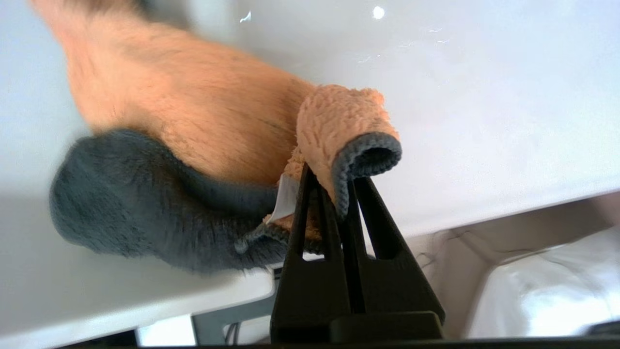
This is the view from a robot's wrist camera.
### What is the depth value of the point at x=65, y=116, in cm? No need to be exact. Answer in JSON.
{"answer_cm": 18}

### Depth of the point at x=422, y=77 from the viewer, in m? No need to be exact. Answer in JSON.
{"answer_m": 0.19}

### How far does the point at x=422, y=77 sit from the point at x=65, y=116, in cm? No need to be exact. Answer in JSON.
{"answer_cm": 22}

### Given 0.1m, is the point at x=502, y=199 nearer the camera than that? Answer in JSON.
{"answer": false}

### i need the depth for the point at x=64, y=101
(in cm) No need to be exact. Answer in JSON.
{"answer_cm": 18}

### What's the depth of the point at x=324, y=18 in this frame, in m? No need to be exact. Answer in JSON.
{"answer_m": 0.16}

